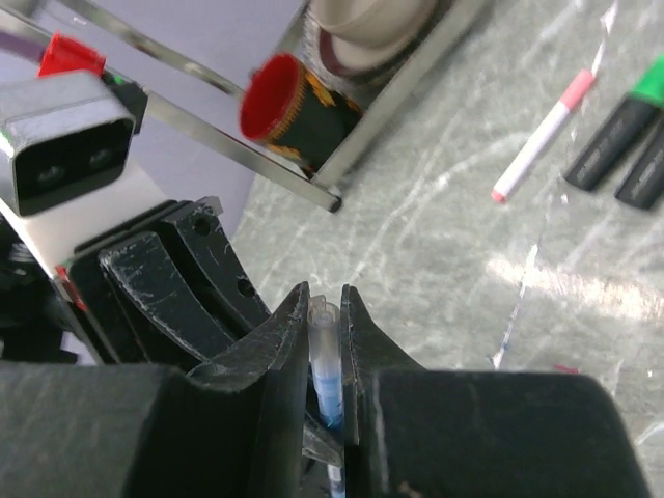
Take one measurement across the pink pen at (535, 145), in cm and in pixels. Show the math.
Physical size ≈ 12.4 cm
Opposite edges: (495, 200), (589, 73)
Size in the image = √((589 - 495)² + (200 - 73)²) = 158 px
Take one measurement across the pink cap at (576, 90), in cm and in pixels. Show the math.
Physical size ≈ 3.2 cm
Opposite edges: (565, 105), (590, 72)
Size in the image = √((590 - 565)² + (105 - 72)²) = 41 px
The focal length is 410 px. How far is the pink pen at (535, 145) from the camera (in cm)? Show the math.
Distance = focal length · physical size / size in the image = 410 · 12.4 / 158 = 32.2 cm
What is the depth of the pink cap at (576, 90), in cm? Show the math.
Distance = focal length · physical size / size in the image = 410 · 3.2 / 41 = 32.0 cm
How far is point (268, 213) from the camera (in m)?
0.64
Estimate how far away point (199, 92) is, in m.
0.65
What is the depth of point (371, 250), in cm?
45.5
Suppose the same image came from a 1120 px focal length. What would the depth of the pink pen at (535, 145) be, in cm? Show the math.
Distance = focal length · physical size / size in the image = 1120 · 12.4 / 158 = 87.9 cm
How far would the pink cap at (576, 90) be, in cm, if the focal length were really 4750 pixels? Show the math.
Distance = focal length · physical size / size in the image = 4750 · 3.2 / 41 = 370.7 cm
